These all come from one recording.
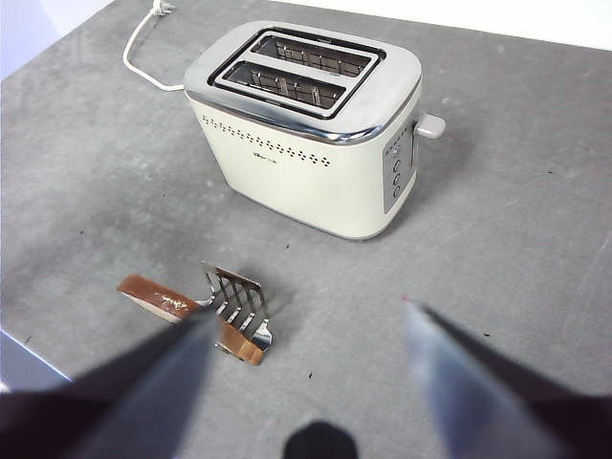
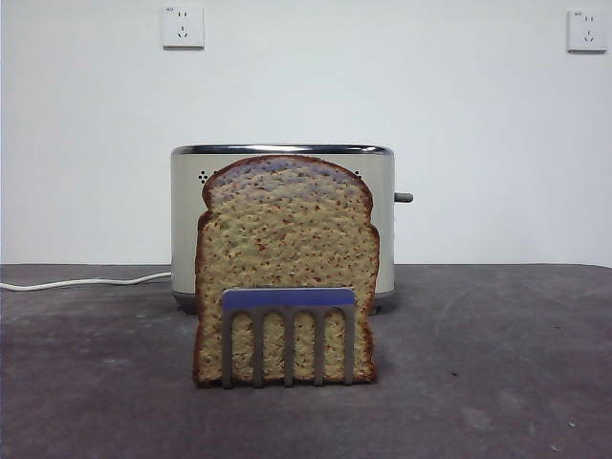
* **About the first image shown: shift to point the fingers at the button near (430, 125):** Right: 11.8 cm, up: 1.1 cm
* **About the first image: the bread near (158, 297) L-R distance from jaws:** Left: 13.1 cm
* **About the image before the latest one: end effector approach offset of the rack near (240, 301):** 31.9 cm
